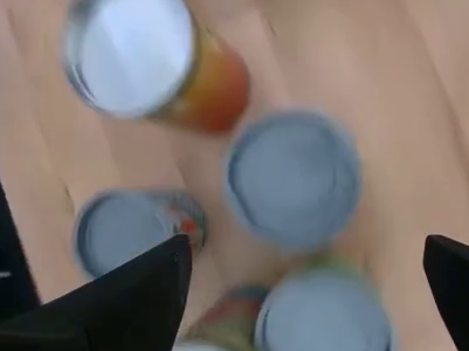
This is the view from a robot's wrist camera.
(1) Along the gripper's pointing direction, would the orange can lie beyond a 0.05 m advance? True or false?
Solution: True
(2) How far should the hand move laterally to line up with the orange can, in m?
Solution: Left by 0.066 m
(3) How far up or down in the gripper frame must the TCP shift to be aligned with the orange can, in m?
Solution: Up by 0.045 m
